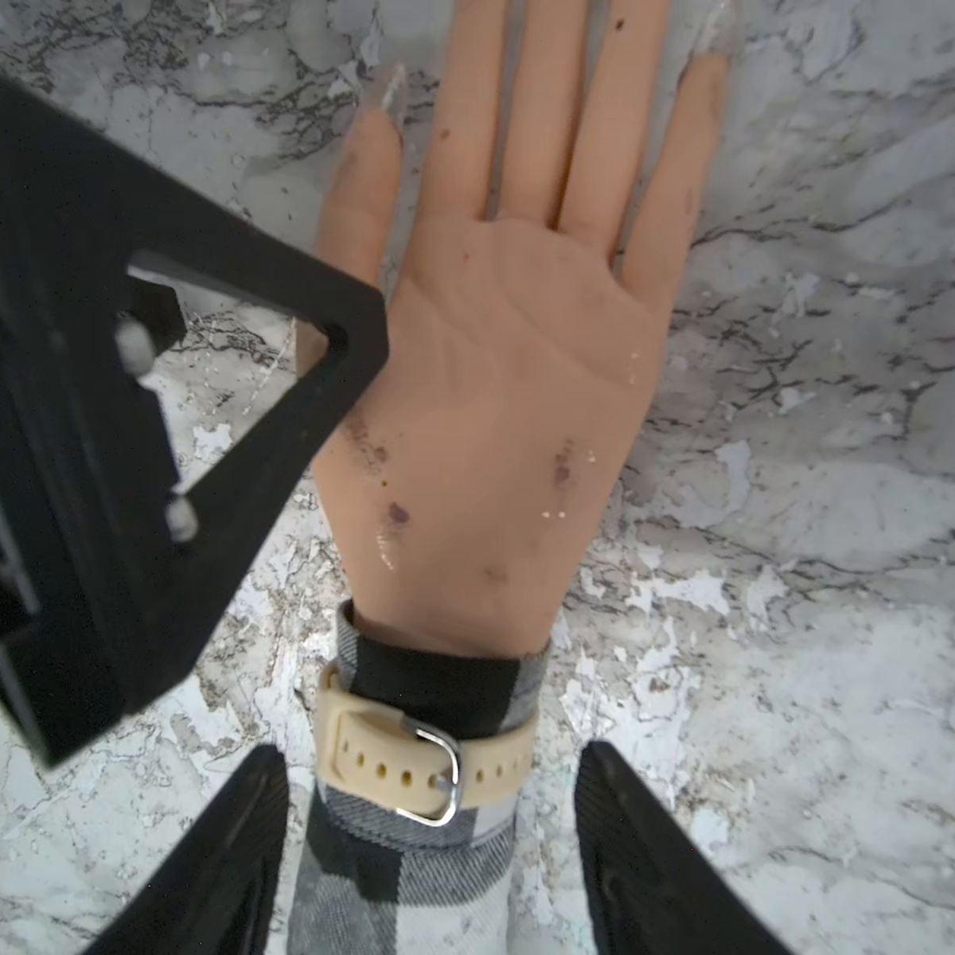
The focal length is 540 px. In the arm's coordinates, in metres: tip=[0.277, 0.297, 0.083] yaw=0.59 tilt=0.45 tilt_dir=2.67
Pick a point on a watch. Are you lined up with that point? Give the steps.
Watch: at (376, 757)
Spot straight below the gripper: (444, 711)
Error right in the image ≈ -0.015 m
Error up in the image ≈ -0.009 m
Image right, in the arm's axes = (cos(yaw), sin(yaw)) = (cos(0.59), sin(0.59)) = (0.831, 0.556)
Image up, in the arm's axes = (-sin(yaw), cos(yaw)) = (-0.556, 0.831)
Move = error right × image right + error up × image up = -0.015 × (0.831, 0.556) + (-0.009) × (-0.556, 0.831) = (-0.007, -0.016) m
Target = tip + move = (0.277, 0.297) + (-0.007, -0.016) = (0.270, 0.281) m
Length of the move = √((-0.007)² + (-0.016)²) = 0.017 m
Lined up (within 0.02 m)? 0.017 < 0.02, so yes
